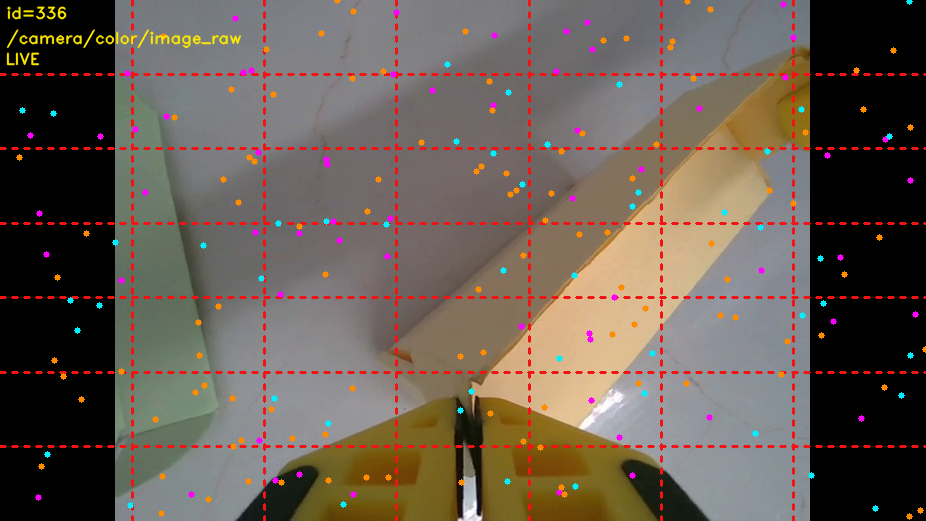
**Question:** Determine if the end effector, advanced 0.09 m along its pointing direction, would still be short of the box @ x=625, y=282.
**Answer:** No.

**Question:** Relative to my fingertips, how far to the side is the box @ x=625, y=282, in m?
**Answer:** Right: 0.050 m.

